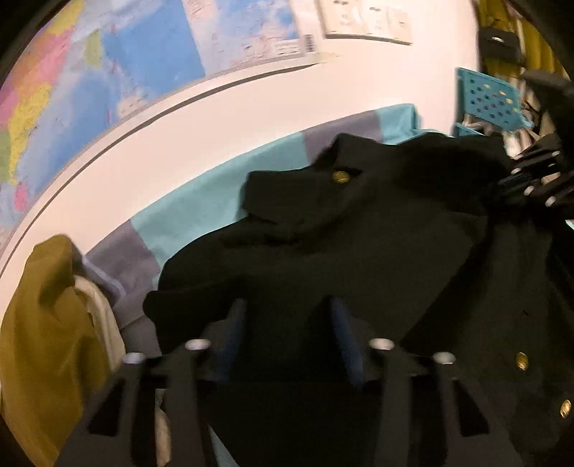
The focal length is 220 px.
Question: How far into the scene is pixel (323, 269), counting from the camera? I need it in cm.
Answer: Maybe 13.5 cm.

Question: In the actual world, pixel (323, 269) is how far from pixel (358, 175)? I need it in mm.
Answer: Roughly 112 mm in a straight line.

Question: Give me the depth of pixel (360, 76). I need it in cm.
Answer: It's 27.1 cm away.

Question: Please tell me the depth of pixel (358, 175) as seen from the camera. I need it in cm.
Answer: It's 19.5 cm away.

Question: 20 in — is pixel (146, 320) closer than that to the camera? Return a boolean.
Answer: True

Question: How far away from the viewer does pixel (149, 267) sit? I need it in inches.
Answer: Somewhere near 9.4 in.

